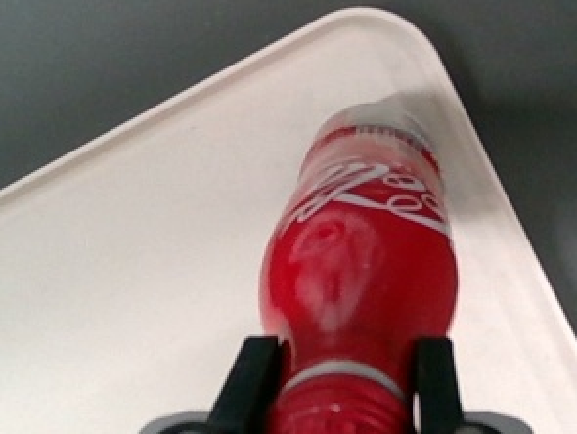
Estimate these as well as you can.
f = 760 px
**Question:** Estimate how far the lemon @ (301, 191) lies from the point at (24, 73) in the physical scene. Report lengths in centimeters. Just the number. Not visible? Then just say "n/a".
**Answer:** n/a

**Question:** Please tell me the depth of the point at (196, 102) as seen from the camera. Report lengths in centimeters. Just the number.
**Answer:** 31.9

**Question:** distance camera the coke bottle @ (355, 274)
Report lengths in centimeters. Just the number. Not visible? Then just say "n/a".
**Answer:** 16.0

